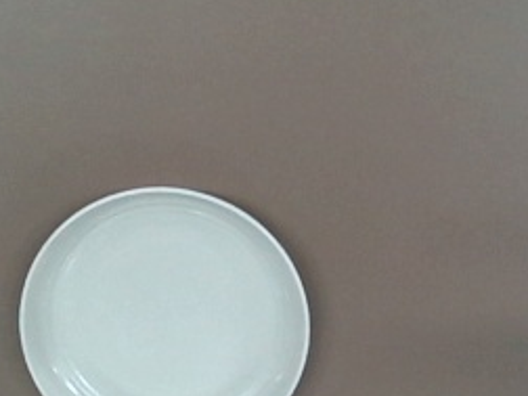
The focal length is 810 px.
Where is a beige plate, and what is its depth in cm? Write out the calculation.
Position in the image: (162, 323)
Opposite edges: (19, 324), (309, 324)
Apparent size = 309 - 19 = 290 px
True size: about 19.9 cm
Depth = focal length * true size / apparent size = 810 * 19.9 / 290 = 55.6 cm
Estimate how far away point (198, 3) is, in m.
0.531
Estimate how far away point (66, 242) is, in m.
0.551
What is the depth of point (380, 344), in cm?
57.8
